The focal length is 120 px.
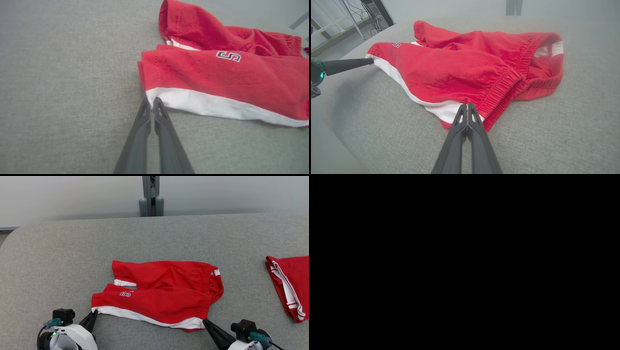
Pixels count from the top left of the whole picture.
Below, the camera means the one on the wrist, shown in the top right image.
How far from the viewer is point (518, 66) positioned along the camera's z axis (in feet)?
0.515

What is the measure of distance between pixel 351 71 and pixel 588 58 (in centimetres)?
52.7

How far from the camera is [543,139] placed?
118 mm

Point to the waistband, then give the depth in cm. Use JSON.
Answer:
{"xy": [504, 79], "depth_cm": 12.5}

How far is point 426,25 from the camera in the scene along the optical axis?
0.246 metres

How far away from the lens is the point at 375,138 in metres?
0.166

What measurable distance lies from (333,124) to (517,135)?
30.6cm

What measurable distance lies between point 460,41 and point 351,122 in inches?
9.26

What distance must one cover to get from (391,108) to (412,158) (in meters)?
0.095

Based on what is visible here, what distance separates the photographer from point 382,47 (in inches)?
9.42

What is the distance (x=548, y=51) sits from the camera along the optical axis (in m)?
0.166

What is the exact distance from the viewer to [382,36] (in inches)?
18.50

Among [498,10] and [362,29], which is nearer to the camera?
[498,10]

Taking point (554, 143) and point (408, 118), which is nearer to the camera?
point (554, 143)

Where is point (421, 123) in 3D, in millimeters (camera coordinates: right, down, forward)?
(-58, 50, 162)

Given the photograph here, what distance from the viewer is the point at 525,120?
134 mm

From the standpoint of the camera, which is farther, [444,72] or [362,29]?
[362,29]

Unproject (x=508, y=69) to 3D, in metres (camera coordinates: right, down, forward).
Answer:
(0.048, -0.019, 0.129)
